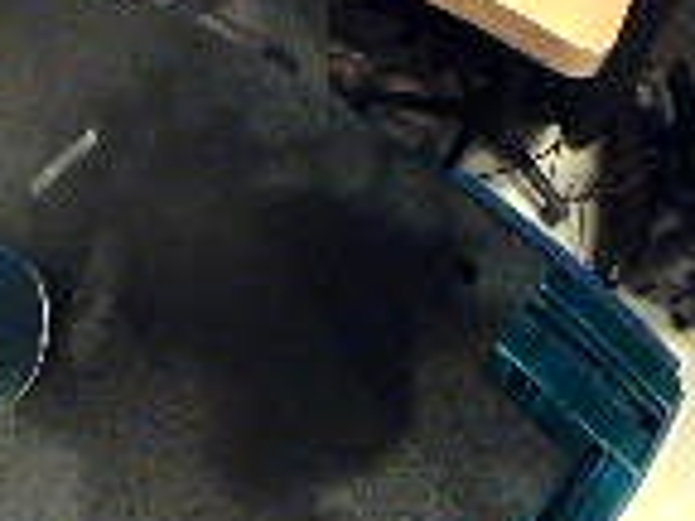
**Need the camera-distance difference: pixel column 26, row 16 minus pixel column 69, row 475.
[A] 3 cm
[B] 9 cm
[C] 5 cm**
B

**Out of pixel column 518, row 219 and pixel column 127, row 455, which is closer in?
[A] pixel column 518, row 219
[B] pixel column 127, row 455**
B

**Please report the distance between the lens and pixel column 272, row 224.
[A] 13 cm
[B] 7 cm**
A

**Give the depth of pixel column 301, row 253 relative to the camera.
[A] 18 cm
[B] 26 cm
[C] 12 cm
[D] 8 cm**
C

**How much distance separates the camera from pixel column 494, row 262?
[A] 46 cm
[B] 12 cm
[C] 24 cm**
B

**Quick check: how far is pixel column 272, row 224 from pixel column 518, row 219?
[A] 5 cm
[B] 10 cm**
B

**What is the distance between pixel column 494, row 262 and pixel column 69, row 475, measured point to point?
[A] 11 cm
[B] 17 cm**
B

